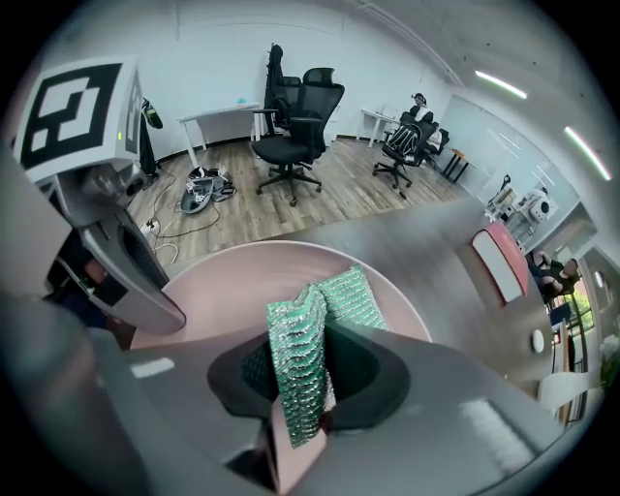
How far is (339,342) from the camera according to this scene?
84mm

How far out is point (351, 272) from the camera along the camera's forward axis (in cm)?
12.8

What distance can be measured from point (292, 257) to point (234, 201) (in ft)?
4.611

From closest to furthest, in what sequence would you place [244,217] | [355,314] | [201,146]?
1. [355,314]
2. [244,217]
3. [201,146]

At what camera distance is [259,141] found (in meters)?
1.103

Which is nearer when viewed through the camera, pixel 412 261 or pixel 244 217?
pixel 412 261

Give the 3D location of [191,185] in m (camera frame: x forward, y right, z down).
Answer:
(1.140, -1.168, -0.635)

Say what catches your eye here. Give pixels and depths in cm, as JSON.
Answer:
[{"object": "green scouring sponge", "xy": [344, 290], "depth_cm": 12.2}]

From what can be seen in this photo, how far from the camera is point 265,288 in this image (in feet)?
0.419

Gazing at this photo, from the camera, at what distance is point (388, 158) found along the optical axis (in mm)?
2460

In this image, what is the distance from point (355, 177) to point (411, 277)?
1936mm

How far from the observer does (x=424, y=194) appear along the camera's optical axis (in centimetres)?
187.9

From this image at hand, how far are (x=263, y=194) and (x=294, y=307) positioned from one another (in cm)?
147.3

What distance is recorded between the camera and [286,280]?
0.434 ft

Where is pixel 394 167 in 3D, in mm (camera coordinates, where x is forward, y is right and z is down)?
(1741, 1190, -1170)

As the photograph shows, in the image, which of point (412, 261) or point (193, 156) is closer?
point (412, 261)

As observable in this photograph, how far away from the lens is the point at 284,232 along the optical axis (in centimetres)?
113.3

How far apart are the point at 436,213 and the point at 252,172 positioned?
1.825 metres
